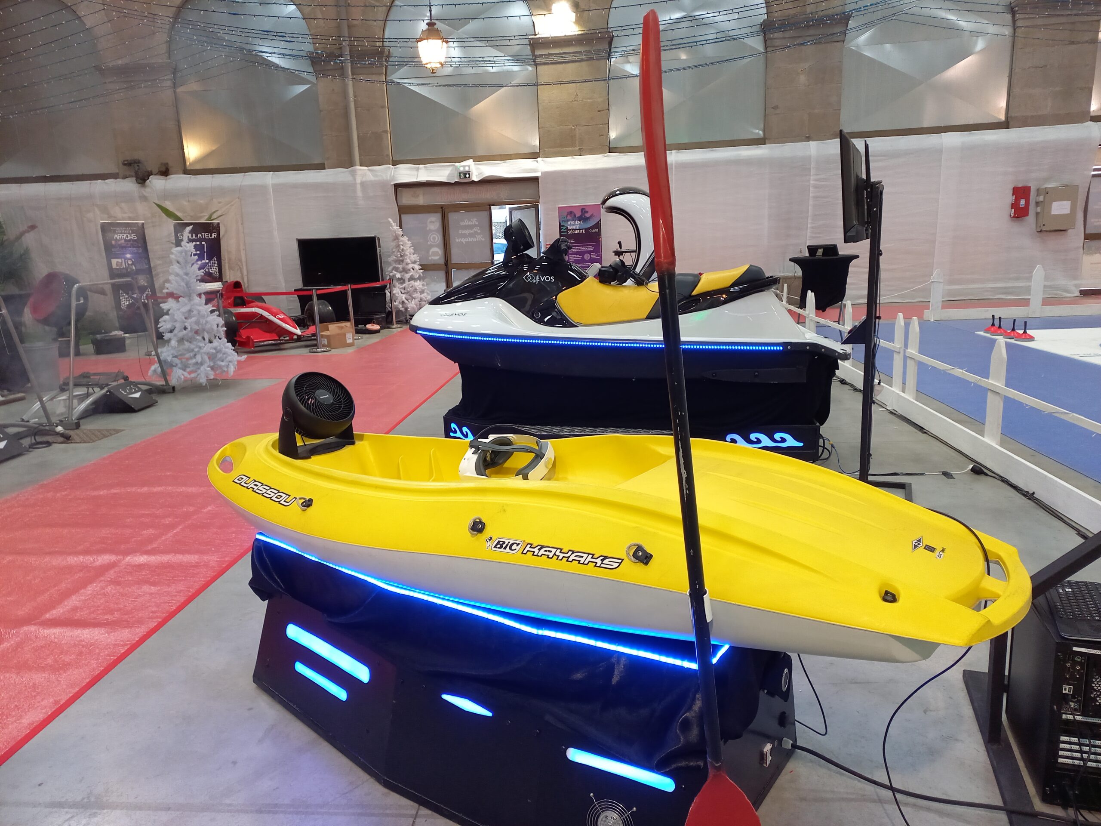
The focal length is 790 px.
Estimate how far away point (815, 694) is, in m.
2.255
